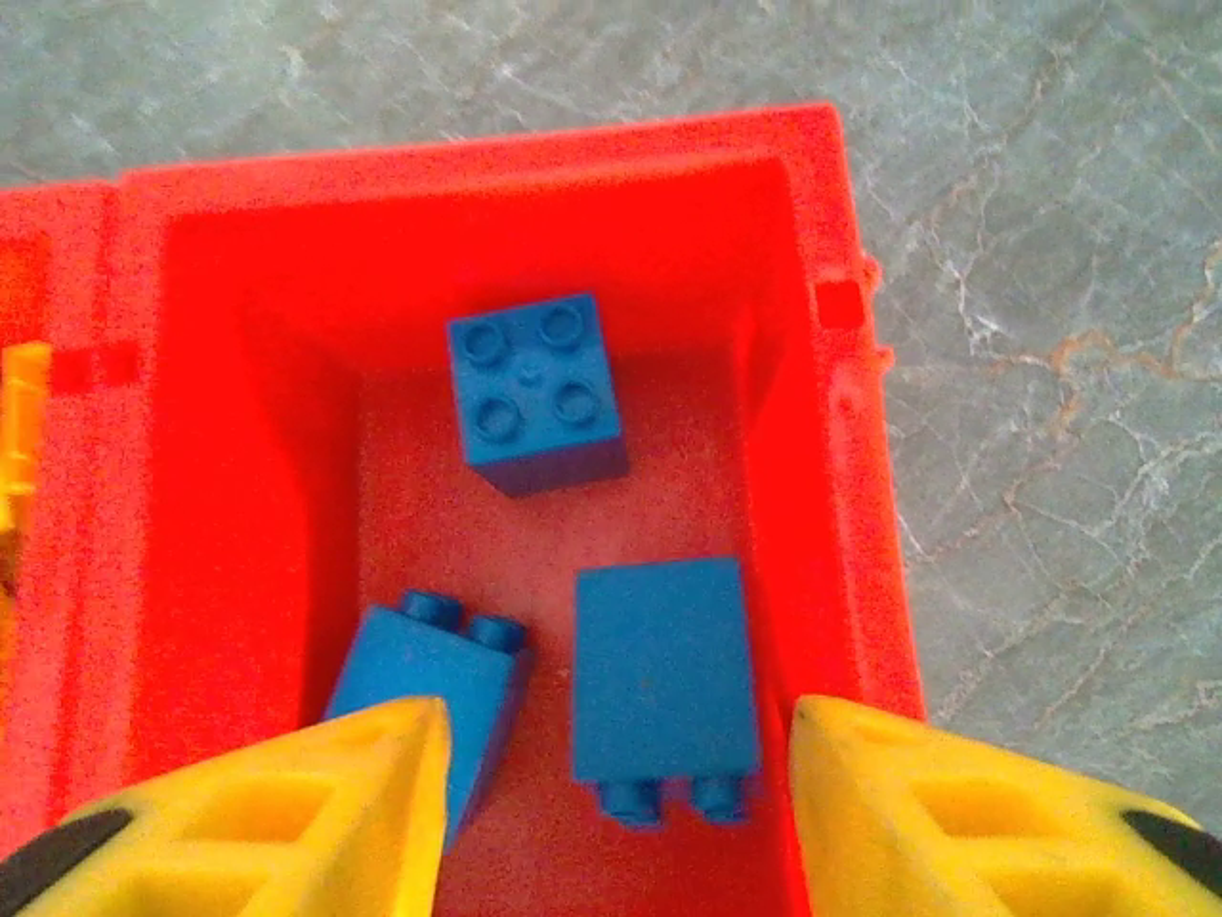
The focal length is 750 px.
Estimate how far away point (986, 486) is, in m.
0.18
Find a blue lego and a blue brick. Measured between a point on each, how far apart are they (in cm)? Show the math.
Blue lego: at (541, 428), depth ≈ 14.8 cm
Blue brick: at (409, 650), depth ≈ 14.9 cm
Difference across the image ≈ 5.1 cm
Depth difference = 14.9 − 14.8 = 0.1 cm
Distance = √(difference across the image² + depth difference²) = √(5.1² + 0.1²) = 5.1 cm
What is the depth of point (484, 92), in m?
0.21
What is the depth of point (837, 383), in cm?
10.8
